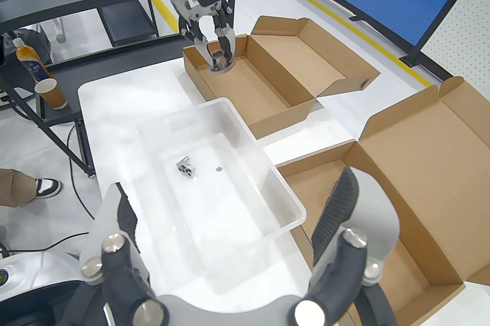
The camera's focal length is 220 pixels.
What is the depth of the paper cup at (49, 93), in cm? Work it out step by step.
True size: about 11.1 cm
Edge pixels: (43, 80), (57, 109)
Size in the image = sqrt((57 - 43)^2 + (109 - 80)^2) = 32 px
Depth = focal length * true size / size in the image = 220 * 11.1 / 32 = 76.3 cm
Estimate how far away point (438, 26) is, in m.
1.42
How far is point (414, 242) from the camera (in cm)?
38.6
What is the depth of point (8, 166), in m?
1.03
